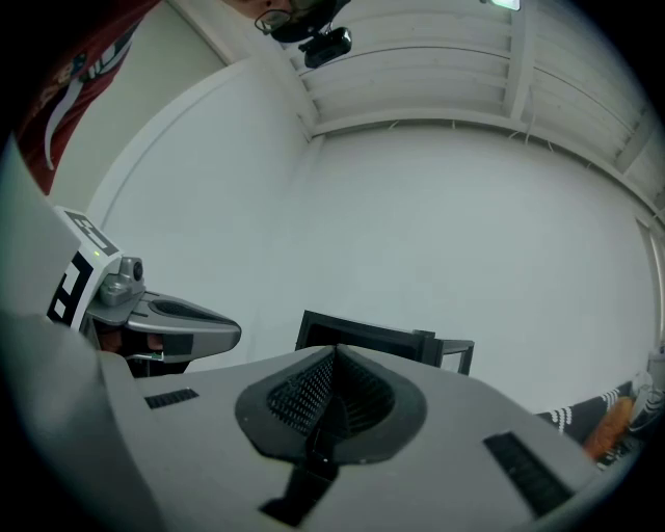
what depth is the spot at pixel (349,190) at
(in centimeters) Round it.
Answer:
114 cm from the camera.
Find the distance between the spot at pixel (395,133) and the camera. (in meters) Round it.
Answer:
Looks like 1.23 m.
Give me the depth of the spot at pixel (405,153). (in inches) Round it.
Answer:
Roughly 43 in from the viewpoint.
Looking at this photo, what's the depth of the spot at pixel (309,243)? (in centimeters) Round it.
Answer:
It's about 109 cm away.
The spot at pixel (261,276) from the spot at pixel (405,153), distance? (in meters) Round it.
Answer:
My estimate is 1.55 m.
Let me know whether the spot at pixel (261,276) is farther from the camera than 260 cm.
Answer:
No
